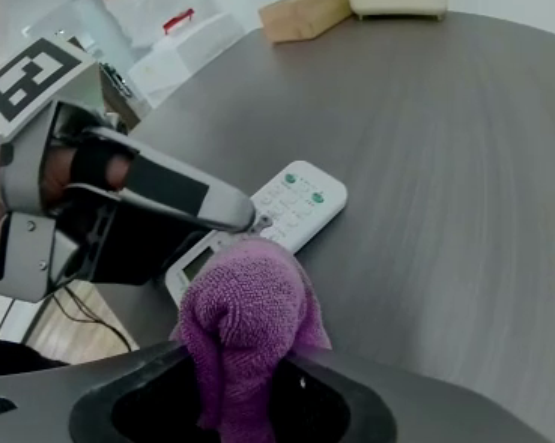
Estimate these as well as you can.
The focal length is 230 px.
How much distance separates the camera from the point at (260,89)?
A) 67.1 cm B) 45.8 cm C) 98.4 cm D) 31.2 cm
D
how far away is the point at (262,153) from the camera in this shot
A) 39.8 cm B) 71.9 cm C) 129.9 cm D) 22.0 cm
D
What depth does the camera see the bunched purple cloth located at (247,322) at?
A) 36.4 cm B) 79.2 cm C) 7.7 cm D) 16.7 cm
C
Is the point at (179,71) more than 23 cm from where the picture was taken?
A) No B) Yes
B
